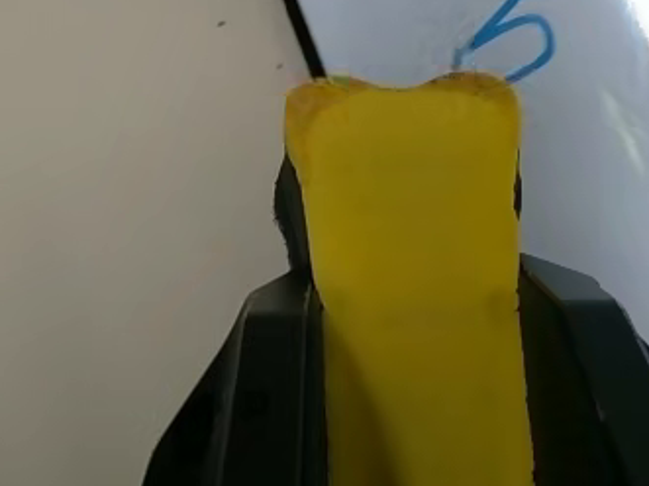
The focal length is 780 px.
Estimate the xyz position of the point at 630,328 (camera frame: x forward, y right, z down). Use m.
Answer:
(0.076, 0.030, 0.008)

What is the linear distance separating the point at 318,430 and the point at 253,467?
0.036ft

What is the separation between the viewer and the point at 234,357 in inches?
3.09

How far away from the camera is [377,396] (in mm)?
86

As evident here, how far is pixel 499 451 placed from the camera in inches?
3.37

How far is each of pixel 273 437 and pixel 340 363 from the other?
0.021 m

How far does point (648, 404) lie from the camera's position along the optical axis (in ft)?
0.221

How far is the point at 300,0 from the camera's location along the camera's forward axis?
212mm

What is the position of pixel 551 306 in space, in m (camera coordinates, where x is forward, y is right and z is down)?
(0.081, 0.024, 0.007)

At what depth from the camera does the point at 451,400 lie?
8.6 centimetres

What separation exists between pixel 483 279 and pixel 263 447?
34 millimetres

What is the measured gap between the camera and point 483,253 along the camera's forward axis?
88 millimetres

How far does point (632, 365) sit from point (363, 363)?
0.029 meters

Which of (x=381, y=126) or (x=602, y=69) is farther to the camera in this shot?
(x=602, y=69)

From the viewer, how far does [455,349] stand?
86 mm

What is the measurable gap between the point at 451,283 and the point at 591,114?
0.111m

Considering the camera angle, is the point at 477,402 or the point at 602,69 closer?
the point at 477,402

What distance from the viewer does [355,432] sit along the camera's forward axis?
0.285ft

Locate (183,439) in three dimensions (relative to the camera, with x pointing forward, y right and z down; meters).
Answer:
(0.070, -0.013, 0.018)
